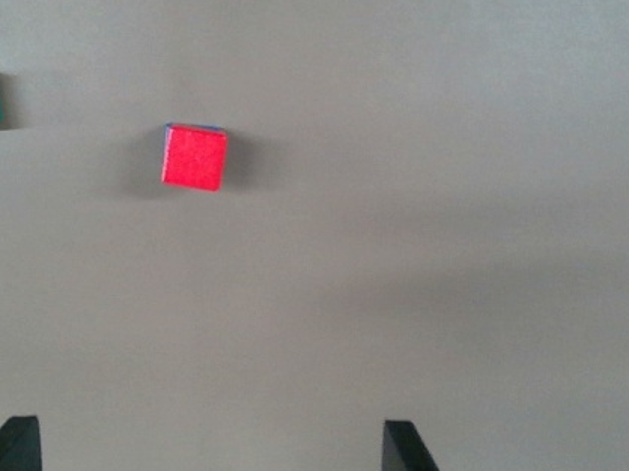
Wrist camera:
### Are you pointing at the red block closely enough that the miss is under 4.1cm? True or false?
False

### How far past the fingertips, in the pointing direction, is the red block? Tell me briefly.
37.6cm along the approach axis.

